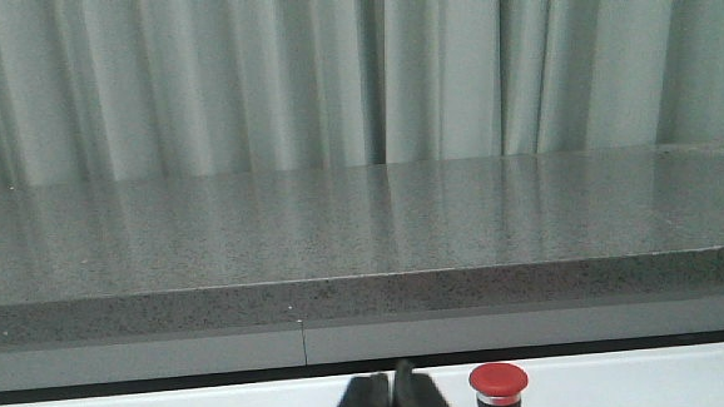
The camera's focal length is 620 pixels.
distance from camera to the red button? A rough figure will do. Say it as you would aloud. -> Forty-one centimetres
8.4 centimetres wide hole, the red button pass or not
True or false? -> True
